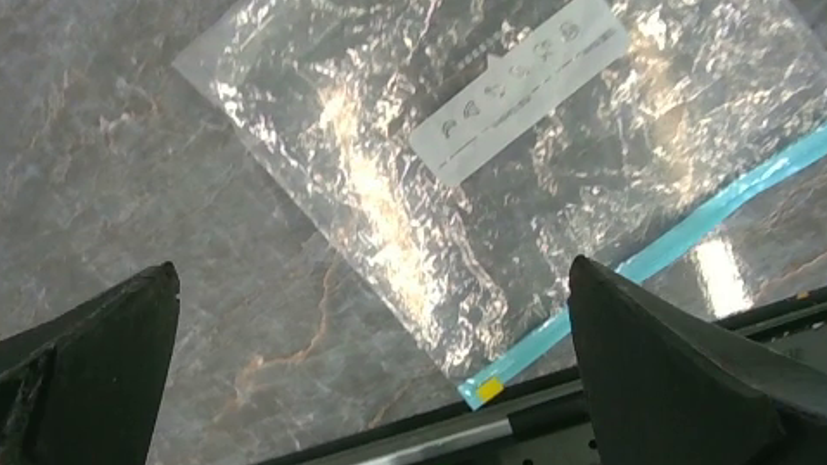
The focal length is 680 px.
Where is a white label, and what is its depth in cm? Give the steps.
Location: (525, 82)
Edge pixels: (423, 160), (611, 12)
Span in pixels = sqrt((611 - 423)**2 + (160 - 12)**2) = 239 px
Real span ~ 12.4 cm
Distance = focal length * real span / span in pixels = 680 * 12.4 / 239 = 35.3 cm
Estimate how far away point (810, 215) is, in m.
0.36
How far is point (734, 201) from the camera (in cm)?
36.4
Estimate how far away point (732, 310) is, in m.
0.38
